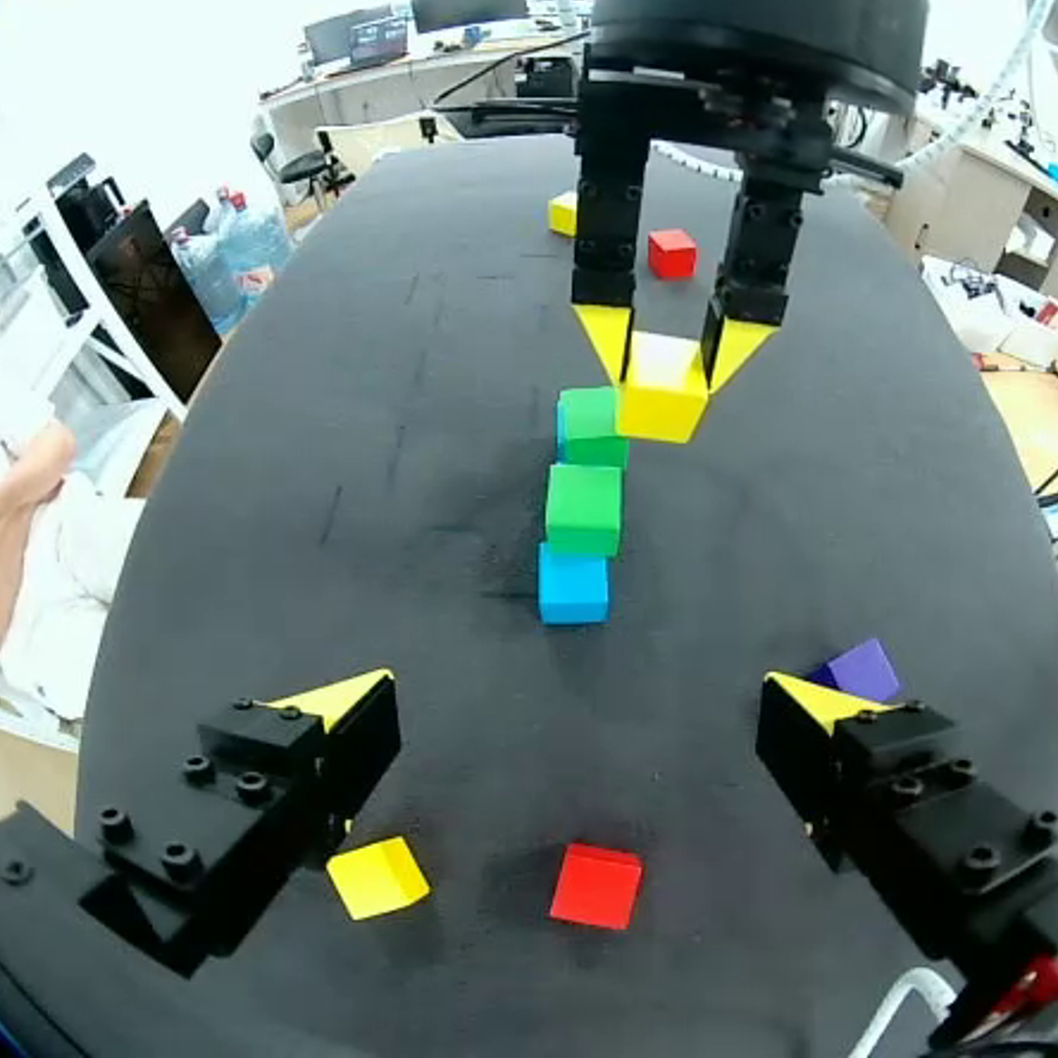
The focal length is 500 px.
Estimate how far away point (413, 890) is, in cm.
15.6
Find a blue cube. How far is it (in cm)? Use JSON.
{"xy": [570, 580], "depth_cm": 21.8}
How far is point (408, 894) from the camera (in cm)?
14.9
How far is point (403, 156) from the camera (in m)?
0.595
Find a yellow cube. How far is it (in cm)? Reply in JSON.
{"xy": [661, 408], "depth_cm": 18.6}
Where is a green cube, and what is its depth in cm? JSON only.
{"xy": [582, 492], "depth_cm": 20.9}
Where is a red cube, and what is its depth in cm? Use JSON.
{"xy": [596, 880], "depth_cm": 15.2}
